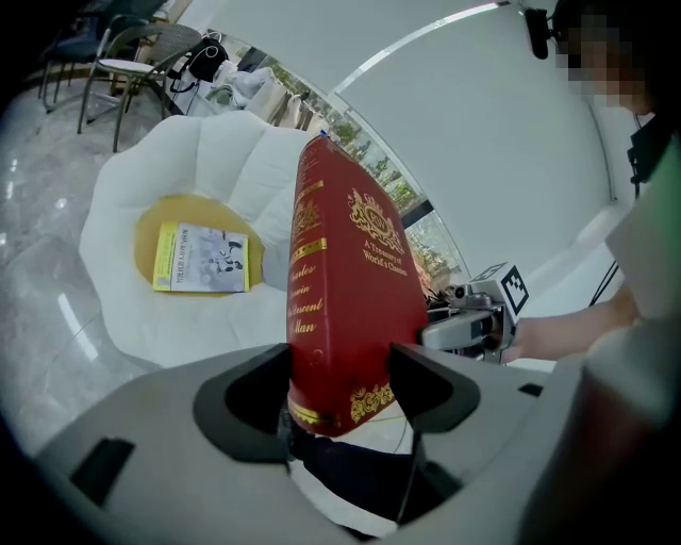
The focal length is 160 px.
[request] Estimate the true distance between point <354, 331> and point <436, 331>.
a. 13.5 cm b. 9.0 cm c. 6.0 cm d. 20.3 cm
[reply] b.
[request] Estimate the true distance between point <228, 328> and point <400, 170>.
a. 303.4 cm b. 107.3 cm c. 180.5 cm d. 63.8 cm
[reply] b.
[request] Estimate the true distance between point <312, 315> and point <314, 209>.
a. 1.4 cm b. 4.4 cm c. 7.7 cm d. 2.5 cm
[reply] c.
